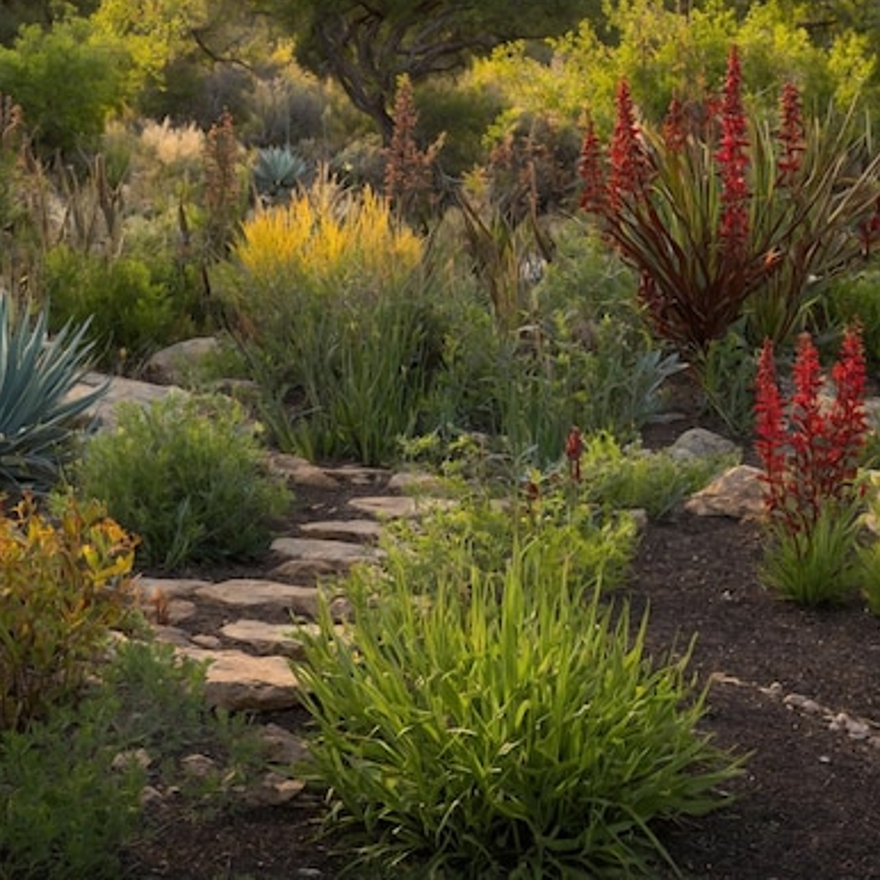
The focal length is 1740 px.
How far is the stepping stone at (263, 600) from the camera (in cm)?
532.0
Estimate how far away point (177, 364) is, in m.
9.062
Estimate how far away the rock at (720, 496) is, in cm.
636.3
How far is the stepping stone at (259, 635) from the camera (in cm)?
481.2
